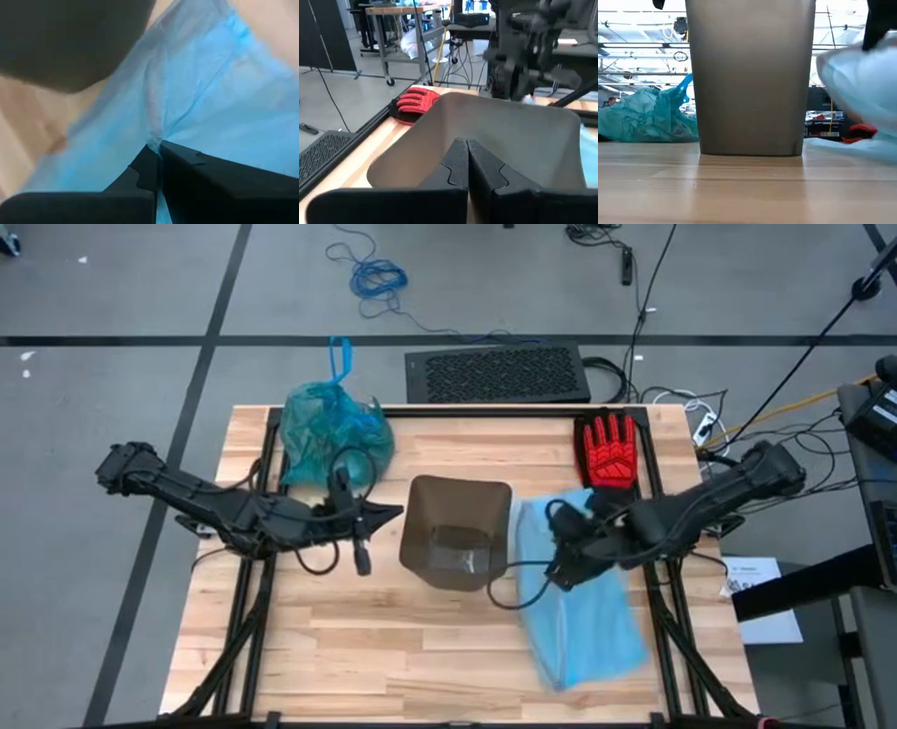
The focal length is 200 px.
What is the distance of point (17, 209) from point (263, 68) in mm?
339

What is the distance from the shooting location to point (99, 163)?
272mm

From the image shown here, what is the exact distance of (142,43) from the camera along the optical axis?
0.299 m

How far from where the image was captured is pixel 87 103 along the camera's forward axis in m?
0.281

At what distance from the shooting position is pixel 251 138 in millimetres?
291

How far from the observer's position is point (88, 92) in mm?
284

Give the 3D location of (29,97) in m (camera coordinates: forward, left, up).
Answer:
(0.277, 0.172, 0.021)

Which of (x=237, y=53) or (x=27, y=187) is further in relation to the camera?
(x=237, y=53)

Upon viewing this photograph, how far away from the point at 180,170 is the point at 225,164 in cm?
1.5

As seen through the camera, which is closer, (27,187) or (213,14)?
(27,187)

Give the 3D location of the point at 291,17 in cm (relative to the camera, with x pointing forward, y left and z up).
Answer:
(32.5, -22.0, 14.6)

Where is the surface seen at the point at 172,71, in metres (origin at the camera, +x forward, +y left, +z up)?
(0.292, -0.032, 0.058)

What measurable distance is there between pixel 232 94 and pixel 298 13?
0.172m

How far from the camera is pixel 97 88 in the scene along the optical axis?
28.6 centimetres

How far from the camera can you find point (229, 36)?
30.7 cm

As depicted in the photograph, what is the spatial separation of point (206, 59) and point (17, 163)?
0.990ft

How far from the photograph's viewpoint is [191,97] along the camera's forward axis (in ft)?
0.952

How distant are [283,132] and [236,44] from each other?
143mm

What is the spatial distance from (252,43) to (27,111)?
1.130 feet

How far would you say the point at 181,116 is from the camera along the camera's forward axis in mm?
288
